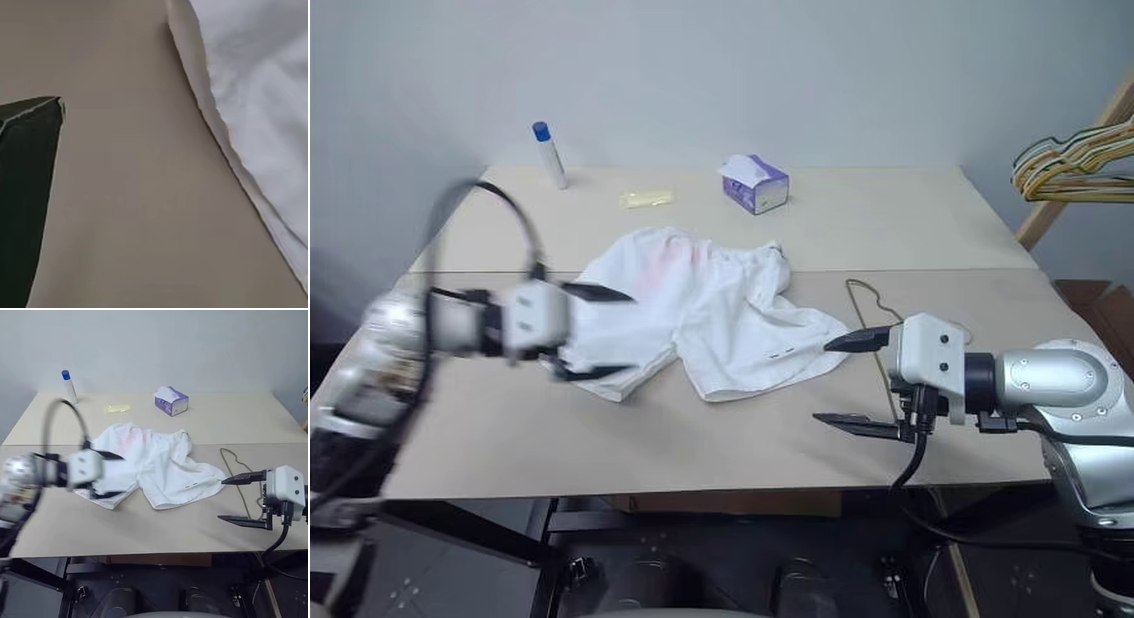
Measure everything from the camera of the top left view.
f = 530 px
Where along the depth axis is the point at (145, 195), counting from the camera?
0.229 m

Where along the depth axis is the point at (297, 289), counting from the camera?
0.234 m

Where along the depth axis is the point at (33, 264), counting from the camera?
0.086 m

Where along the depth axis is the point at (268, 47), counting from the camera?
0.273 m

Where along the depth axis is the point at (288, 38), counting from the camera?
0.279 m

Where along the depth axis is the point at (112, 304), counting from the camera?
0.208 m

